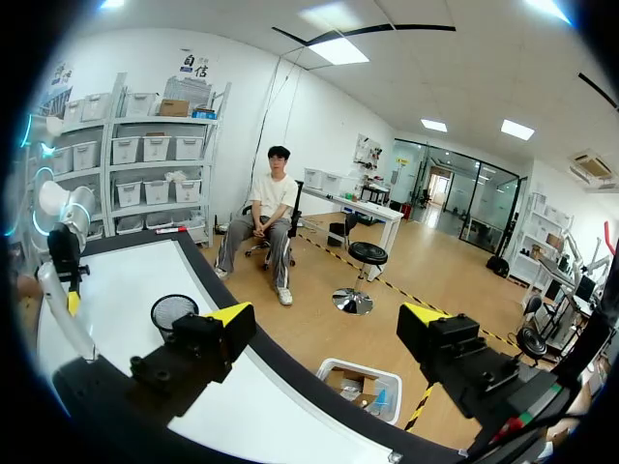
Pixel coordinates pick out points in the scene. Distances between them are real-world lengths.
<question>Please give distance of the point at (436, 294) from the point at (375, 259). Round it.</question>
<answer>4 feet</answer>
<question>Farther one, the point at (267, 118) or the point at (436, 294)?</question>
<answer>the point at (267, 118)</answer>
<question>Which of these two is further from the camera: the point at (259, 83), the point at (369, 113)?</question>
<answer>the point at (369, 113)</answer>
<question>Depth to the point at (305, 61), please. Round it.</question>
<answer>8 feet</answer>
<question>Along the viewing direction, how far away is the point at (375, 259)? Round it.</question>
<answer>5 feet</answer>
<question>Give me the range from the camera to the point at (367, 170). Round it.</question>
<answer>16 feet</answer>
